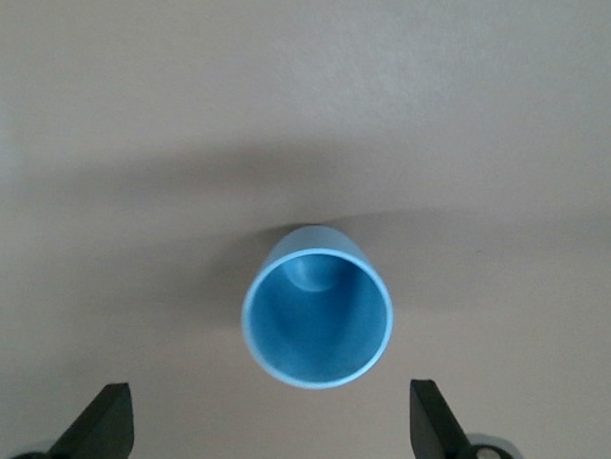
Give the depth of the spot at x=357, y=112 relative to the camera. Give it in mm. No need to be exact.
318 mm.
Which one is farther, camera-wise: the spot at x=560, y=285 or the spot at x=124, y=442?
The spot at x=560, y=285.
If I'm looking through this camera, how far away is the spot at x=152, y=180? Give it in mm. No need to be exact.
332 mm.
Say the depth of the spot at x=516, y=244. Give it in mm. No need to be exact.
339 mm.
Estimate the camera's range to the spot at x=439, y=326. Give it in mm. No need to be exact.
356 mm.
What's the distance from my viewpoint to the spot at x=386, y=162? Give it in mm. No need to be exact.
326 mm.
